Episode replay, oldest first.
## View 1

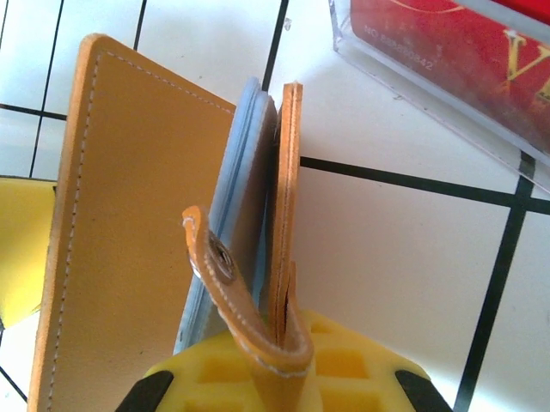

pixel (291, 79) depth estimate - 14 centimetres
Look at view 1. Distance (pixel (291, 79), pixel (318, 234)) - 7 centimetres
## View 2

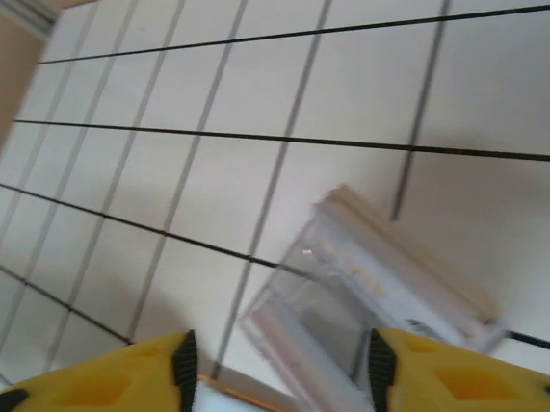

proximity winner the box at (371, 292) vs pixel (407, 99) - the box at (371, 292)
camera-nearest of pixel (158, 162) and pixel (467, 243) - pixel (467, 243)
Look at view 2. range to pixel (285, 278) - 27 centimetres
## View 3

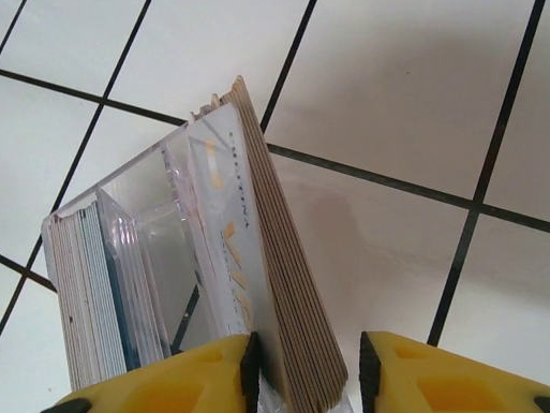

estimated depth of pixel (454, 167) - 17 centimetres
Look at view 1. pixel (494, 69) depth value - 8 centimetres
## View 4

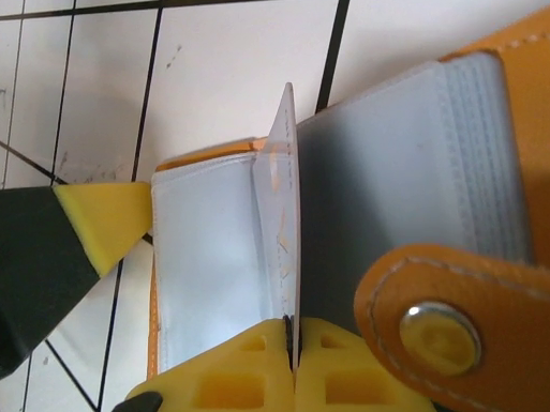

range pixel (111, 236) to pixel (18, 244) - 3 centimetres
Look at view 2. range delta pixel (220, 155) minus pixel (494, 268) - 13 centimetres
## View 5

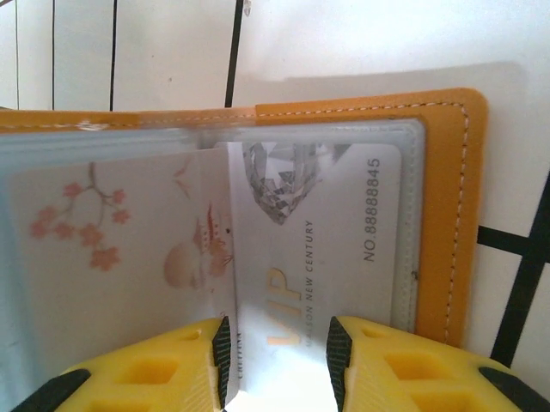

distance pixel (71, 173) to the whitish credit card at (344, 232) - 6 centimetres
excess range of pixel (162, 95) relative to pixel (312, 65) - 5 centimetres
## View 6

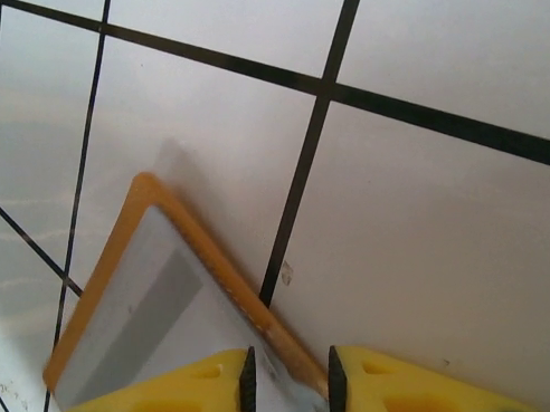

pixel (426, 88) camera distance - 8 centimetres
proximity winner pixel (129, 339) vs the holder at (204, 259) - the holder at (204, 259)
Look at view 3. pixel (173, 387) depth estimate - 7 centimetres
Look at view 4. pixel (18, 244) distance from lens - 14 centimetres
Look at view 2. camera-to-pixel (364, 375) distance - 23 centimetres
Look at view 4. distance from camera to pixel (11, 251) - 14 centimetres
